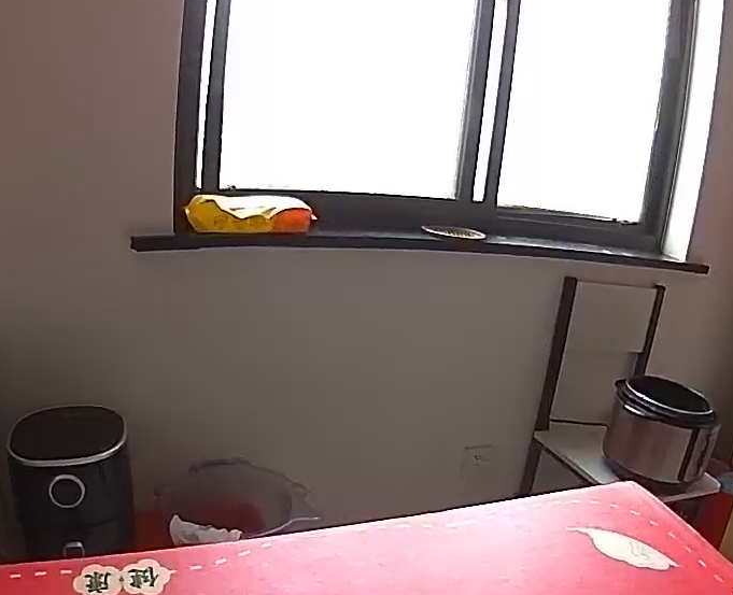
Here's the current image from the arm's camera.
Depth to point (x=666, y=122), please. Tell me briefly.

Estimated at 1.80 m.

Camera-to-point (x=674, y=187) range? Tell me briefly.

Point (x=674, y=187) sits about 1.83 m away.

Can you tell how far point (x=276, y=441) is from the camera? Tell me briefly.

Its depth is about 1.44 m.

